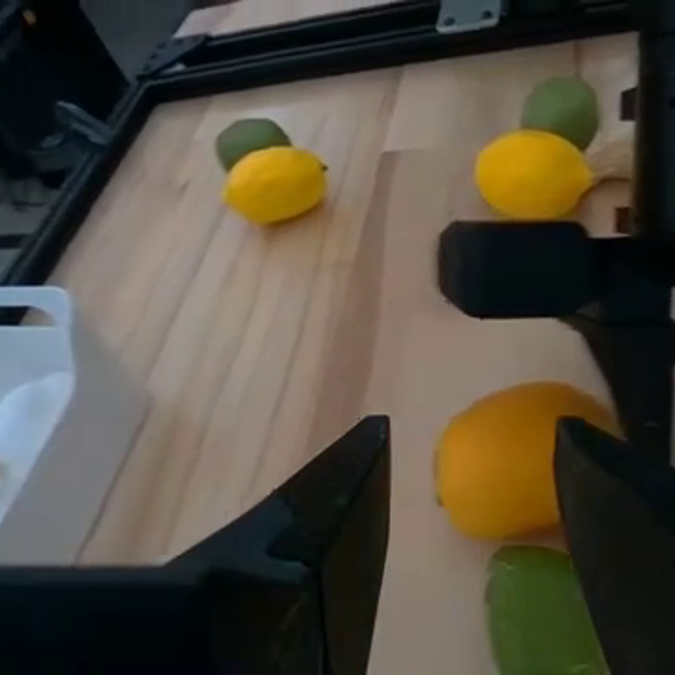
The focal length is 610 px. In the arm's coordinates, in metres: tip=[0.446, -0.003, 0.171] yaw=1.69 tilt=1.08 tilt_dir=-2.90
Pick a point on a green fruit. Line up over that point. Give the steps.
Green fruit: pixel (544, 610)
Spot straight below the gripper: (537, 645)
Offset right in the picture ≈ 0.003 m
Offset up in the picture ≈ 0.011 m
Picture right, in the arm's axes = (cos(yaw), sin(yaw)) = (cos(1.69), sin(1.69)) = (-0.119, 0.993)
Picture up, in the arm's axes = (-sin(yaw), cos(yaw)) = (-0.993, -0.119)
Move = offset right × picture right + offset up × picture up = 0.003 × (-0.119, 0.993) + 0.011 × (-0.993, -0.119) = (-0.011, 0.002) m
Goal = tip + move = (0.446, -0.003) + (-0.011, 0.002) = (0.435, -0.001) m
Length of the move = √((-0.011)² + 0.002²) = 0.011 m
Lined up before moving (within 0.02 m)? 0.011 < 0.02, so yes
